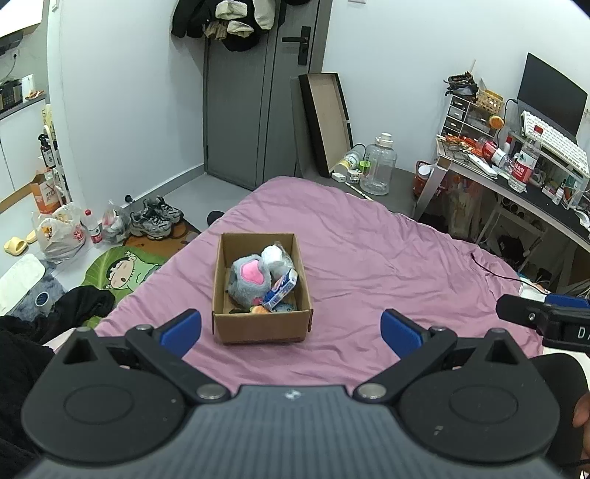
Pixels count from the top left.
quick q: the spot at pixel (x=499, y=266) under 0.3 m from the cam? No
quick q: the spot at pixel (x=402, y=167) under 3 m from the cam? Yes
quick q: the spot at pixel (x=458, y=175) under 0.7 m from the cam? No
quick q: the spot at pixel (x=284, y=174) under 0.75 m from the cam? No
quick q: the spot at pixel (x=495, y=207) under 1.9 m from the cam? Yes
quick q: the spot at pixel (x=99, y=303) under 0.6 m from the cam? No
